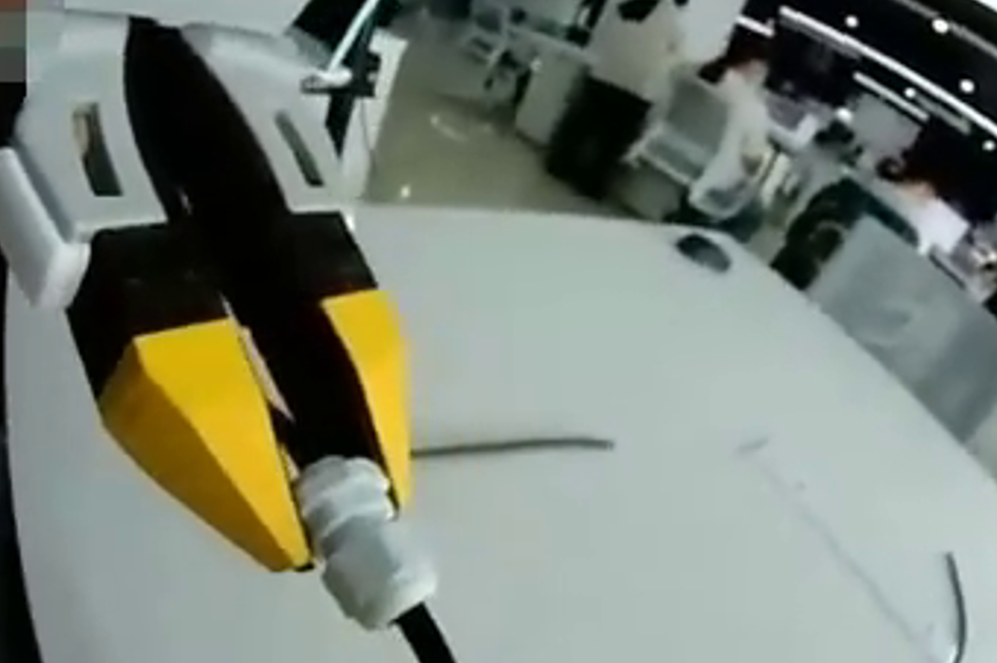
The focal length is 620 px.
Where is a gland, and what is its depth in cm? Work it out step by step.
Location: (359, 529)
Edges: (319, 461), (398, 614)
Apparent span = √((398 − 319)² + (614 − 461)²) = 172 px
Physical span ≈ 3.3 cm
Depth = focal length × physical span / apparent span = 620 × 3.3 / 172 = 11.9 cm
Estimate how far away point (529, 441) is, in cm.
45.0
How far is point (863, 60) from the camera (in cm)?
357.5
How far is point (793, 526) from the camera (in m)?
0.475
